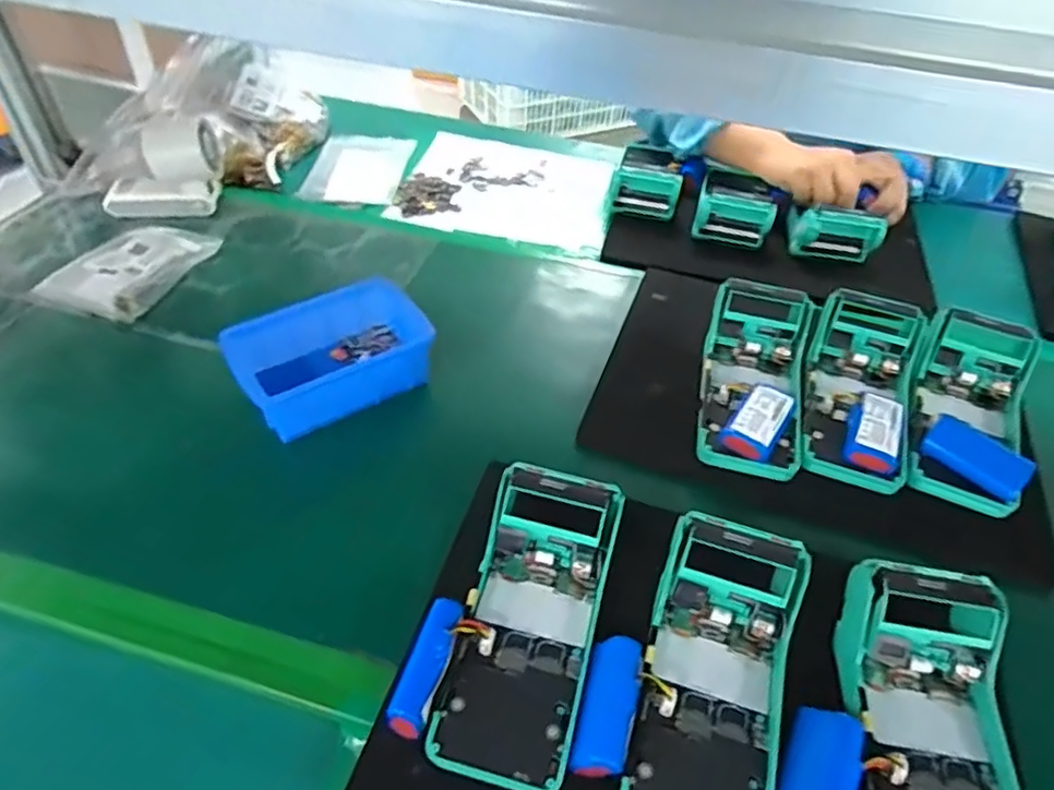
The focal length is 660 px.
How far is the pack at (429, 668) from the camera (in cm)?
36.0
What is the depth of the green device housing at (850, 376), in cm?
51.9
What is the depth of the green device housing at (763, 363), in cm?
52.5
